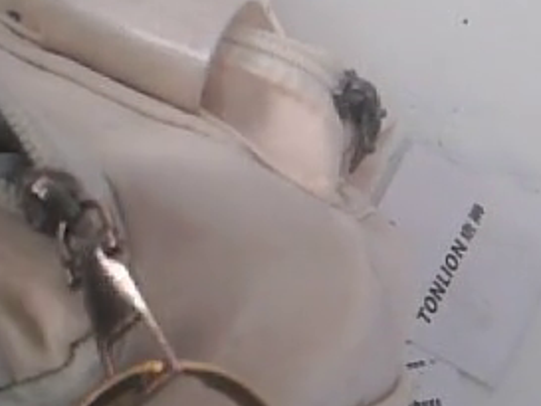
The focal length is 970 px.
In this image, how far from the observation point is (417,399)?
35.2cm

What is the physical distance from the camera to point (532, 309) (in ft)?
1.20

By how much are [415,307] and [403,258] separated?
1.9cm

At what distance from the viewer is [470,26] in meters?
0.39

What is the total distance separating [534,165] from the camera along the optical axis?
37.7cm

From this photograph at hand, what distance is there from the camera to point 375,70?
1.243 feet

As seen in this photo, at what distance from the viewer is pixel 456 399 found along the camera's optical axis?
0.35 m

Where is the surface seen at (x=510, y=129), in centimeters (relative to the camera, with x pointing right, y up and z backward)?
(8.9, 2.7, -38.0)

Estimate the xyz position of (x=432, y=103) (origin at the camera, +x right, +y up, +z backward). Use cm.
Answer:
(6.0, 3.7, -37.8)

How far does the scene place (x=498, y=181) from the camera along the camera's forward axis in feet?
1.23

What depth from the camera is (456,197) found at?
37.1cm

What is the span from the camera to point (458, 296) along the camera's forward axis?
36.2 centimetres

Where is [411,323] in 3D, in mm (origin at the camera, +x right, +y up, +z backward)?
(50, -44, -358)
